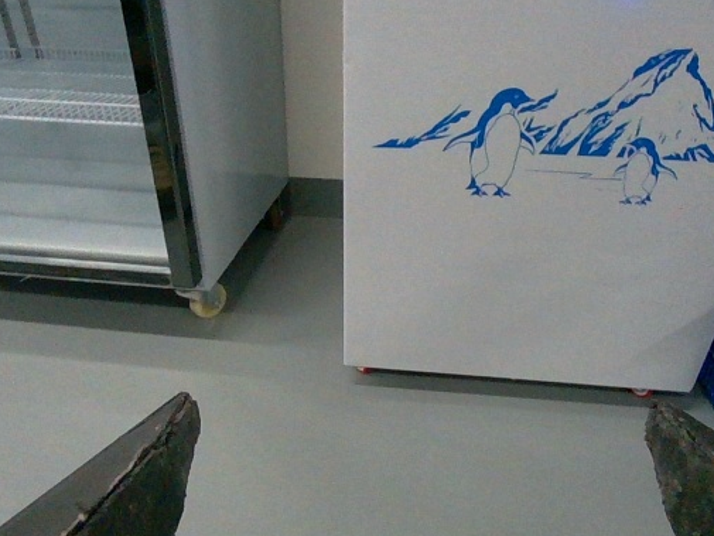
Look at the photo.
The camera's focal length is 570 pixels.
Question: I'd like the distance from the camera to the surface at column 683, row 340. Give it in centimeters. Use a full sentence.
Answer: The depth of the surface at column 683, row 340 is 76.8 centimeters.

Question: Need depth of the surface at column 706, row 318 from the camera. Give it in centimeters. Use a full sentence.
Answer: Along the camera's viewing axis, the surface at column 706, row 318 is 74.7 centimeters out.

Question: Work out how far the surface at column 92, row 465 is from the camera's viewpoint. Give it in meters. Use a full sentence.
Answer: The surface at column 92, row 465 is at a depth of 0.077 meters.

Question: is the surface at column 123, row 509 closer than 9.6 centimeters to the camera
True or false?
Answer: true

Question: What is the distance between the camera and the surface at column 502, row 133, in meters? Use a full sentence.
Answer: From where the picture was taken, the surface at column 502, row 133 is about 0.659 meters away.

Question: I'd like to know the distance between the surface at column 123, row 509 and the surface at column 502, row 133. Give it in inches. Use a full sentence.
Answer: The 3D distance between the surface at column 123, row 509 and the surface at column 502, row 133 comes to 25.4 inches.

